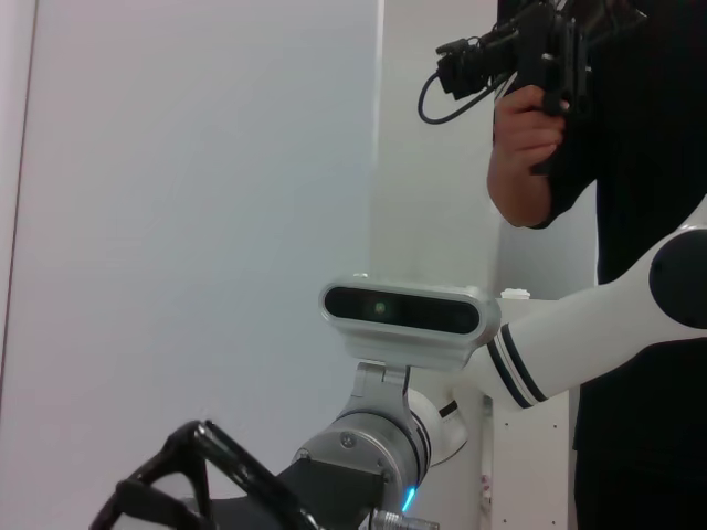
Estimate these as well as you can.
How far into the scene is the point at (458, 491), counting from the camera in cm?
173
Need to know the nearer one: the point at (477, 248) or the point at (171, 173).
point at (171, 173)
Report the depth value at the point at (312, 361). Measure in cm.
72
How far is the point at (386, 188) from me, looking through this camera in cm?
196
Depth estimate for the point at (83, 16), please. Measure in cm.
76
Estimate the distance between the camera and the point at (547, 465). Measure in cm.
175
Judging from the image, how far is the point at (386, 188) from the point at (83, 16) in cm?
127
